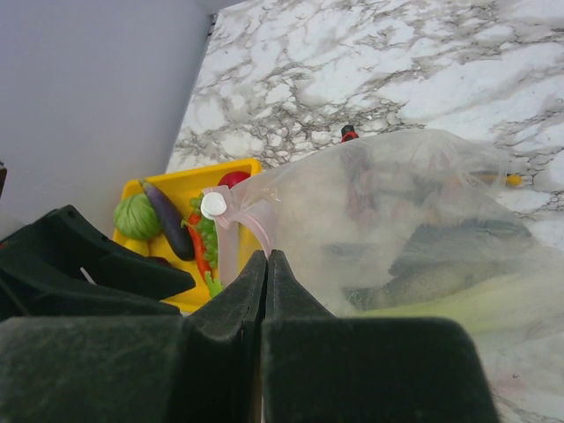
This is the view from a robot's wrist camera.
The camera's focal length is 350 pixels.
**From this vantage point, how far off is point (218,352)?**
about 4.5 centimetres

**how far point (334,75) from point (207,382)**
about 59.7 centimetres

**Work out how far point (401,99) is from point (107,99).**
about 57.9 centimetres

